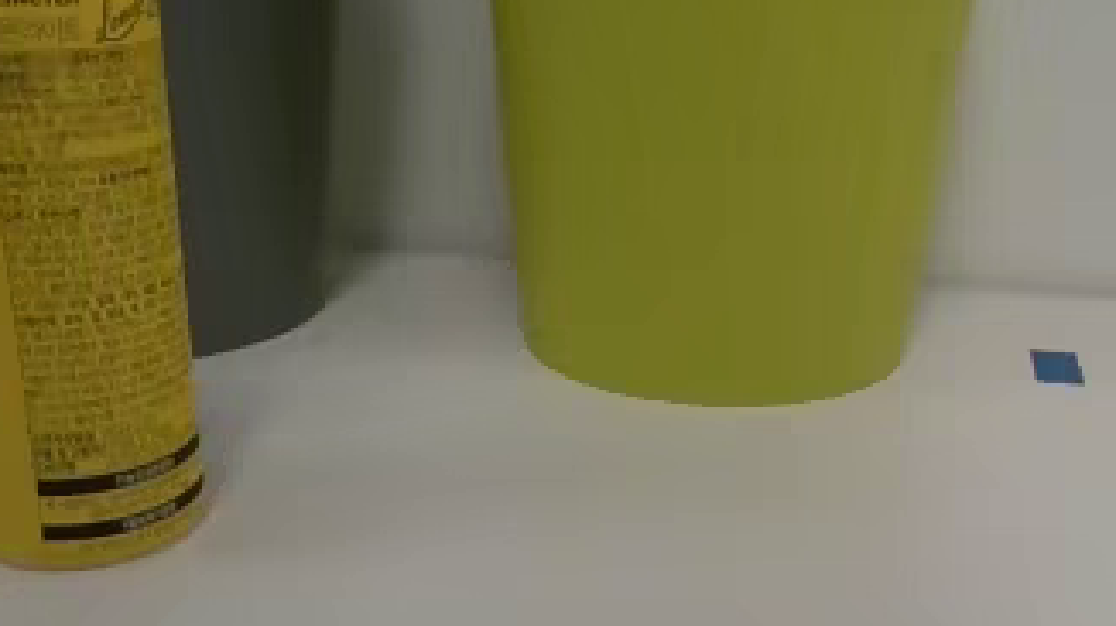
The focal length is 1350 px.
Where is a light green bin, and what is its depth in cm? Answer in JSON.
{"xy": [730, 18], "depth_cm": 43.1}
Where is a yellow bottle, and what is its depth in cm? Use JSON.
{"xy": [29, 56], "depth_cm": 30.9}
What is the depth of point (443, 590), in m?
0.36
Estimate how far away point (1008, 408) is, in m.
0.50
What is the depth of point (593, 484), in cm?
42.5
